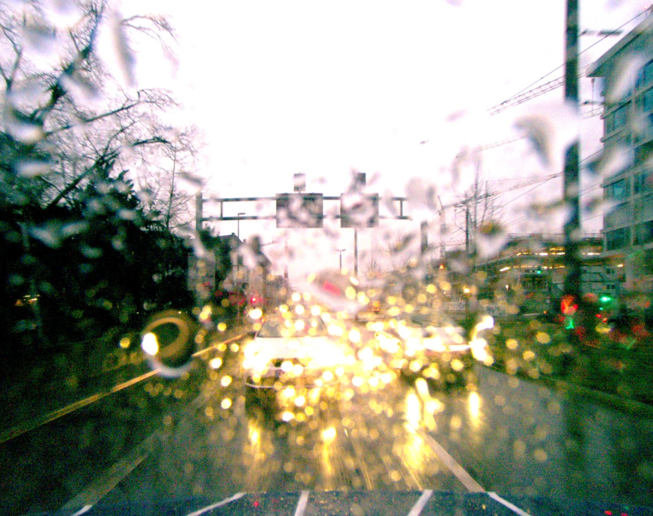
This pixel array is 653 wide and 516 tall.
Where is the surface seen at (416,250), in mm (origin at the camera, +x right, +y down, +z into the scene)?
(5596, -359, 23470)

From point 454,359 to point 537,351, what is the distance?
17.9 ft

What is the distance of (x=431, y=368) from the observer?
8.22m

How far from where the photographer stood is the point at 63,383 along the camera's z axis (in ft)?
20.8

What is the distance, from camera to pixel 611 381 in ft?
22.9

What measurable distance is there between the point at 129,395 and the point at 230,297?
2397 cm

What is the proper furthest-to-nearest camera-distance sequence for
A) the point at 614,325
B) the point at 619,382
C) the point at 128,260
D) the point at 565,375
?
the point at 614,325
the point at 128,260
the point at 565,375
the point at 619,382

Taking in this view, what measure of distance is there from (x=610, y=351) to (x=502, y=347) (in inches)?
118

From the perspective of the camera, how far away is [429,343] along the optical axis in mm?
8463

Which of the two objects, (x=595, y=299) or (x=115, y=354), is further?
(x=595, y=299)

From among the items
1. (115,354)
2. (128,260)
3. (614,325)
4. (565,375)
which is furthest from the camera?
(614,325)

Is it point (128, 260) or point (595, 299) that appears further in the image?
point (595, 299)

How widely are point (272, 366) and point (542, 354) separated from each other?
30.5ft

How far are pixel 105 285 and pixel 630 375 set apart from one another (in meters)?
22.0

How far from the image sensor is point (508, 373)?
791 centimetres

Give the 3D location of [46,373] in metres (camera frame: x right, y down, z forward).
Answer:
(-4.98, 2.03, 5.96)

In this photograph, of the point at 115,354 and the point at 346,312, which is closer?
the point at 115,354

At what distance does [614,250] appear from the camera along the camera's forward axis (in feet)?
163

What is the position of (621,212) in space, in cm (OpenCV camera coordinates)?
(3726, -540, 4950)

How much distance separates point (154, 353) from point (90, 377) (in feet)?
10.9

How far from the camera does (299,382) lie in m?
6.03

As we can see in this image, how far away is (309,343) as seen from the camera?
6.05 metres

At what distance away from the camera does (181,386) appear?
745 centimetres
